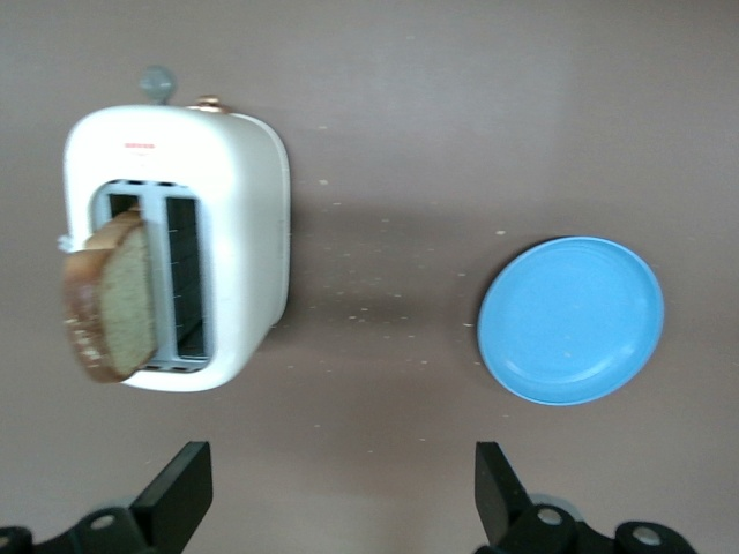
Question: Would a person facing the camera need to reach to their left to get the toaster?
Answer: no

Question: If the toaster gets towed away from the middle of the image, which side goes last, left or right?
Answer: right

